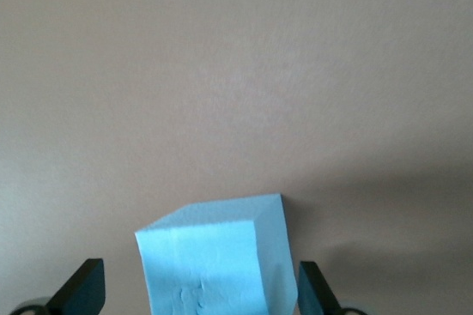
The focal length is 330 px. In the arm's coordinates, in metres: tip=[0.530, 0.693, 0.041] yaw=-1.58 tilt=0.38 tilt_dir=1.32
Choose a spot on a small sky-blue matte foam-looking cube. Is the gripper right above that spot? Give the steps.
Small sky-blue matte foam-looking cube: pixel (217, 262)
Where the gripper would land: (204, 268)
Gap right in the image ≈ 0.016 m
Gap up in the image ≈ 0.012 m
Image right, in the arm's axes = (cos(yaw), sin(yaw)) = (cos(-1.58), sin(-1.58)) = (-0.009, -1.000)
Image up, in the arm's axes = (-sin(yaw), cos(yaw)) = (1.000, -0.009)
Move = gap right × image right + gap up × image up = 0.016 × (-0.009, -1.000) + 0.012 × (1.000, -0.009) = (0.012, -0.016) m
Target = tip + move = (0.530, 0.693) + (0.012, -0.016) = (0.542, 0.677) m
Distance to move = √(0.012² + (-0.016)²) = 0.02000 m
Lined up (within 0.02 m)? 0.02000 ≥ 0.02, so no
